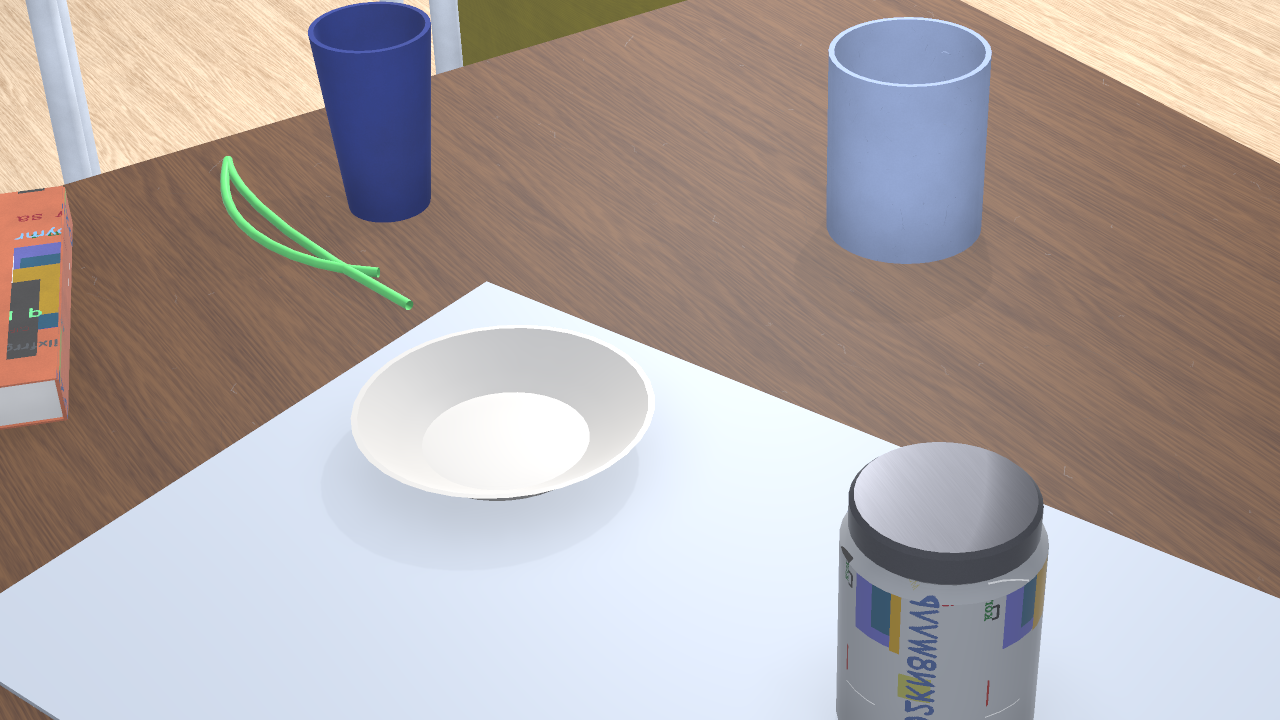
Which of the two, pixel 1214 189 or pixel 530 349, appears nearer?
pixel 530 349

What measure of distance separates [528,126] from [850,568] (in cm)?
57.9

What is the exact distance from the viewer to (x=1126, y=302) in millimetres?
1109

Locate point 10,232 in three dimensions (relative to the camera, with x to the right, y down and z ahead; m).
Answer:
(-0.346, -0.070, 1.163)

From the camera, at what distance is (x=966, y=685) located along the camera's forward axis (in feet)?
2.584

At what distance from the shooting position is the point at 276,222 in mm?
1204

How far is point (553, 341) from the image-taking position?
1.056m

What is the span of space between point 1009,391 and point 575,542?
0.240m

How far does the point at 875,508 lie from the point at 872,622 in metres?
0.043

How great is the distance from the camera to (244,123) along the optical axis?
270.0 centimetres

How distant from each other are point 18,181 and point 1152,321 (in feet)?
5.993

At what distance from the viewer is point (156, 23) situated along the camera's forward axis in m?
2.969

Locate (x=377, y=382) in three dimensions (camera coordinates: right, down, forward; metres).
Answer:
(-0.127, 0.011, 1.027)

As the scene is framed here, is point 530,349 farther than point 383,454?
Yes

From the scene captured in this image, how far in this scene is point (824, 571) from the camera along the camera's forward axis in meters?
0.930

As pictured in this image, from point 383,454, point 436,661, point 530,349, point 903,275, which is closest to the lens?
point 436,661

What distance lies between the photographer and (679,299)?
3.699 feet
